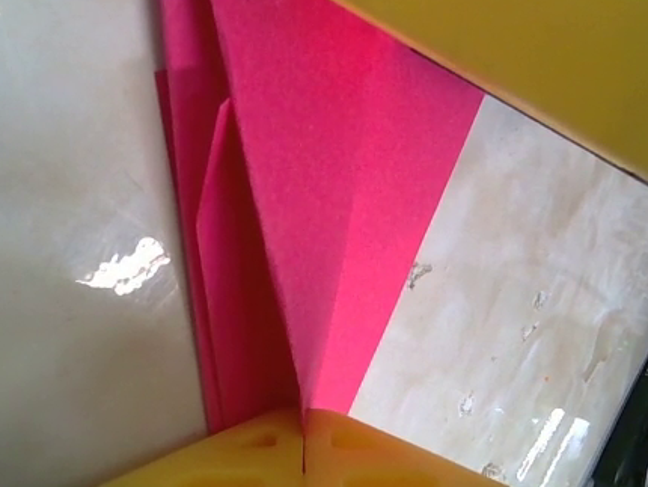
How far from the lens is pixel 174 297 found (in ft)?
0.24

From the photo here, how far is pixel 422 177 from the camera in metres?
0.11

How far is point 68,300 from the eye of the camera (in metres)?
0.06

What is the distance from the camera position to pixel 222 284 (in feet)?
0.25

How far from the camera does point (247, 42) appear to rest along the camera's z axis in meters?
0.07

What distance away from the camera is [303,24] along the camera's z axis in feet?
0.24

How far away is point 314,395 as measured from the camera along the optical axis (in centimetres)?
9.4

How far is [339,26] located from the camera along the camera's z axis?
7.8cm

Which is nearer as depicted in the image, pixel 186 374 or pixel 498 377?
pixel 186 374

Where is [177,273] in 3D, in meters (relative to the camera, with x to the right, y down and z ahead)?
(-0.018, 0.004, 0.073)

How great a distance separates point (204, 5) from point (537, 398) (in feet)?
0.60

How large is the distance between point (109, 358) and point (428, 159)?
6.6 centimetres

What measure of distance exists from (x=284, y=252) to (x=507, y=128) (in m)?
0.08

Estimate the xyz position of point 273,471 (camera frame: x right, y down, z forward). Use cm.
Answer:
(-0.6, 2.7, 7.2)

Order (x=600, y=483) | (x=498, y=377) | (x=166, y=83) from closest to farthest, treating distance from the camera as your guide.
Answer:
(x=166, y=83), (x=498, y=377), (x=600, y=483)

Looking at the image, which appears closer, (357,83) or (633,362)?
(357,83)

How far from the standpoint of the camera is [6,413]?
0.197ft

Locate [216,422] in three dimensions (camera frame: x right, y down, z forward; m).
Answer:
(-0.015, 0.025, 0.084)

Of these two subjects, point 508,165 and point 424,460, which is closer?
point 424,460

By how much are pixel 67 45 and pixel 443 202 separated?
0.274 ft

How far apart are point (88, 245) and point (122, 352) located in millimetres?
14

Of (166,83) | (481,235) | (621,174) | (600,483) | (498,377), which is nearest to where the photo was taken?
(166,83)

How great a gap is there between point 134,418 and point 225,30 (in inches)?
1.88
